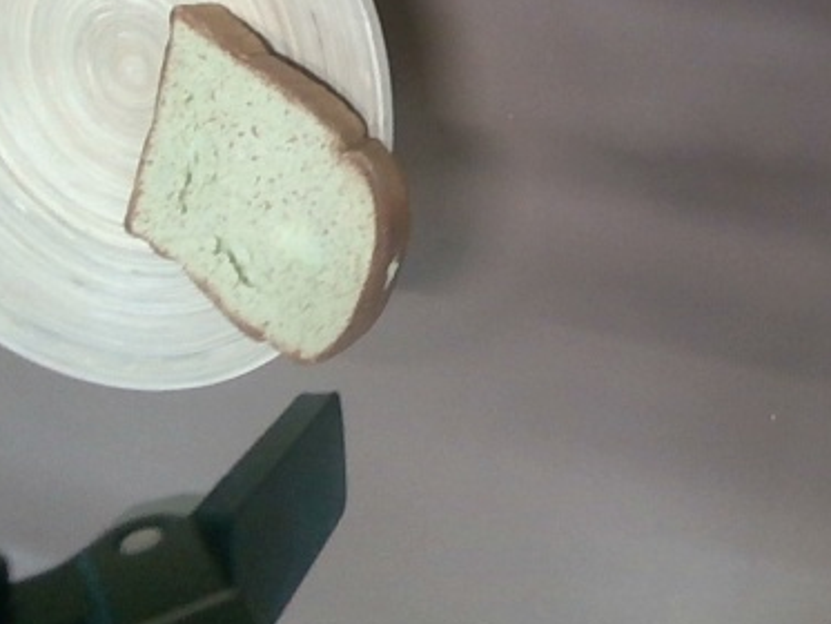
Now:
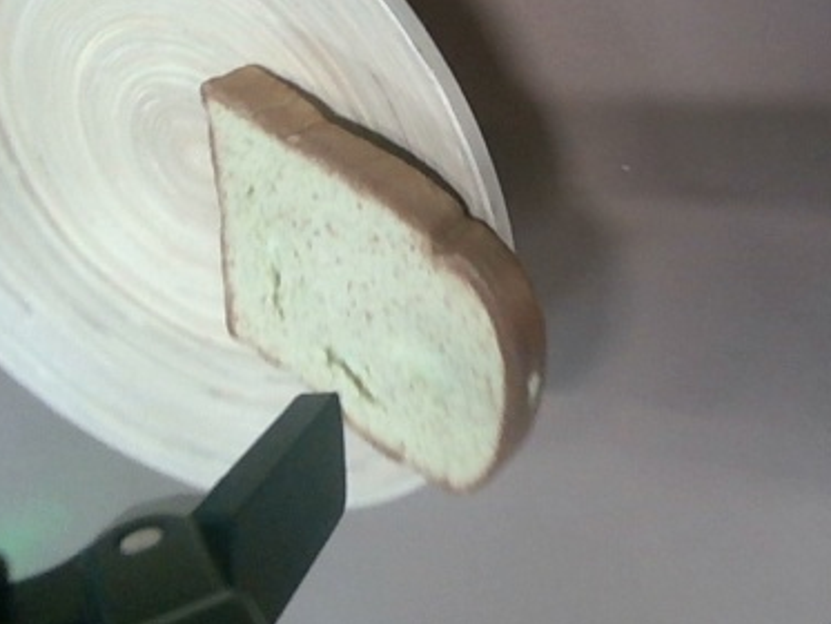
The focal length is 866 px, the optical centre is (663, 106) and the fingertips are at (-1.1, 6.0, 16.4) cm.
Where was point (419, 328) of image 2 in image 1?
[310, 214]
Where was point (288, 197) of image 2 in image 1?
[223, 104]
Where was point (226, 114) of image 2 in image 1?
[188, 33]
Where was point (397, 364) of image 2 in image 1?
[281, 248]
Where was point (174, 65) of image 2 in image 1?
out of view
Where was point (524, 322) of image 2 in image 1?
[397, 214]
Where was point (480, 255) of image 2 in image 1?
[376, 155]
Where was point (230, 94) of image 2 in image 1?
[196, 18]
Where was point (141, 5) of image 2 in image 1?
out of view
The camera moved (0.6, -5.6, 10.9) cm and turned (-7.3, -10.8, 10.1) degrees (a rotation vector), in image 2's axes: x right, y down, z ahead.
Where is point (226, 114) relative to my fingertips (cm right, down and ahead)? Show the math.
Match in image 1: (188, 33)
Lens distortion: small
With the camera's turn undone = (188, 33) rotated by (7.3, 10.8, -10.1) degrees = (363, -3)
Shift in x = 363 - 226 = 137 px
Pixels from centre = 363 - 663 = -300 px
Depth = (focal length * move right - pixels from centre * move ahead) / shift = (866 * 0.6 - (-300) * 10.9) / 137 = (519.6 - (-3270)) / 137 = 3789.6 / 137 = 27.7 cm
Right of the camera = (x - centre x) * depth / focal length = (226 - 663) * 27.7 / 866 = -14.0 cm
Down from the camera = (y - centre y) * depth / focal length = (114 - 106) * 27.7 / 866 = 0.3 cm
Offset = (right, down, depth) - fingertips = (-14.0, 0.3, 27.7) - (-1.1, 6.0, 16.4) = (-12.9, -5.7, 11.3) cm
Would closing now pinch that exact spot? no
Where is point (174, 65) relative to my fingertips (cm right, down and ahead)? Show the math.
Match in image 1: out of view, so can't triangulate
Estimated depth ~ 31.7 cm
Right of the camera ~ -18.1 cm
Down from the camera ~ -1.5 cm
Offset = (right, down, depth) - fingertips = (-18.1, -1.5, 31.7) - (-1.1, 6.0, 16.4) = (-17.0, -7.5, 15.3) cm
Would closing now pinch that exact spot? no
